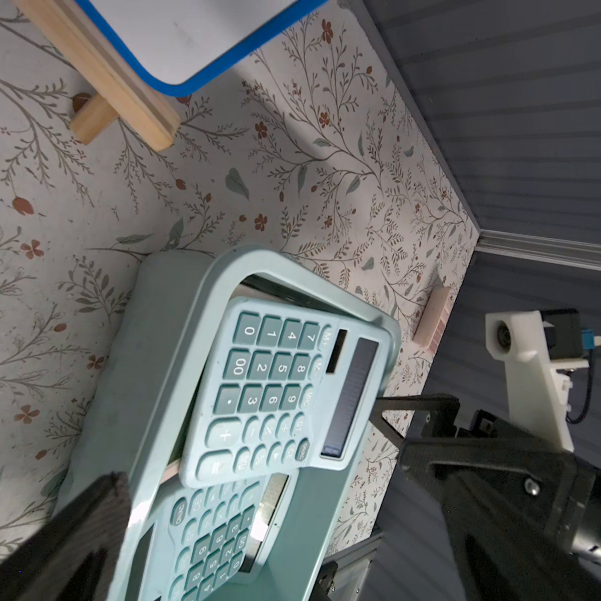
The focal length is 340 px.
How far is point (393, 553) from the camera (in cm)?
79.6
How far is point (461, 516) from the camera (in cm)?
8.7
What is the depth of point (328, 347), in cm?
25.9
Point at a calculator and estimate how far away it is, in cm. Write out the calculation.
Position in the image: (290, 380)
Opposite edges: (264, 474), (311, 309)
Size in the image = sqrt((311 - 264)^2 + (474 - 309)^2) = 172 px
Physical size ≈ 11.9 cm
Depth = focal length * physical size / size in the image = 340 * 11.9 / 172 = 23.5 cm
